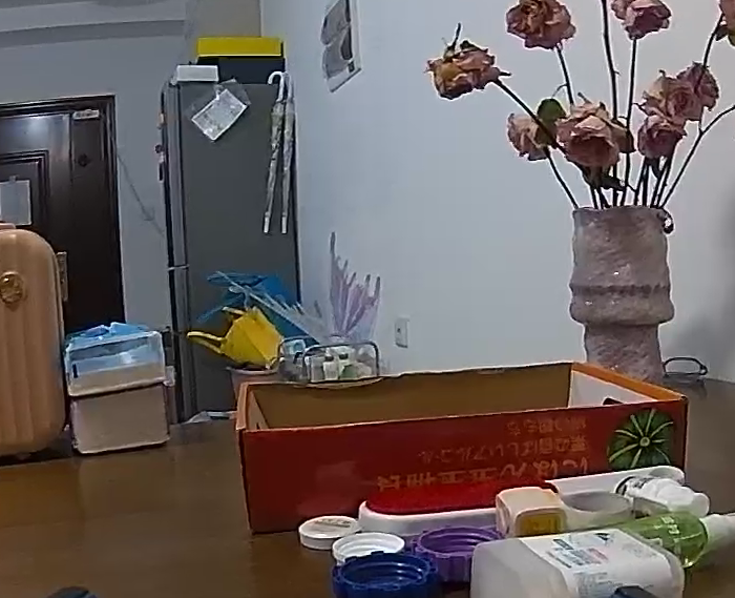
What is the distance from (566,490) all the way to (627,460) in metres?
0.068

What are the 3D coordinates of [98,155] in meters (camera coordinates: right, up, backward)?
(-1.721, 0.959, -4.813)

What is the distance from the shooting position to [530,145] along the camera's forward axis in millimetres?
993

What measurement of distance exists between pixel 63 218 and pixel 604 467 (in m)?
4.758

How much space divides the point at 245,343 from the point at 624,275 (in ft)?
7.230

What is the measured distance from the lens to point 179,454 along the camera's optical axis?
2.459ft

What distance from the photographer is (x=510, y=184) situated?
1.658 meters

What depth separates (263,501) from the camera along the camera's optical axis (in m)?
0.507

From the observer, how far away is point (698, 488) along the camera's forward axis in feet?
1.808

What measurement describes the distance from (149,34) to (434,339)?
3690 mm

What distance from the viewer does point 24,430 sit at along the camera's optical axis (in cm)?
72.7

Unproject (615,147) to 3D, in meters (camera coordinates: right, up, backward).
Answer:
(0.262, 0.165, -0.799)

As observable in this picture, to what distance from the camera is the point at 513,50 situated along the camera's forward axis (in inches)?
62.46

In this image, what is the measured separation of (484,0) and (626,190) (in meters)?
0.928

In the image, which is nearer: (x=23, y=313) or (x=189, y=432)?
(x=23, y=313)

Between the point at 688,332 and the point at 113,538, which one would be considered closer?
the point at 113,538

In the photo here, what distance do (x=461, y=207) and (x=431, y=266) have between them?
0.250m

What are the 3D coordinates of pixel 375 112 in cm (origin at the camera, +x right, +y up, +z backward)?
(2.5, 58.7, -243.1)

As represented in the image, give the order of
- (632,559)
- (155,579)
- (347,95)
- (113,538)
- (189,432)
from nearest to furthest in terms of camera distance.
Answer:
(632,559) → (155,579) → (113,538) → (189,432) → (347,95)

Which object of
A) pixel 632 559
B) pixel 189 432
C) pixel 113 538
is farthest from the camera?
pixel 189 432

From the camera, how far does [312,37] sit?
304.2 centimetres

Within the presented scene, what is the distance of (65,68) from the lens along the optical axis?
4.691 m

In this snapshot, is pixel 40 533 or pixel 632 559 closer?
pixel 632 559
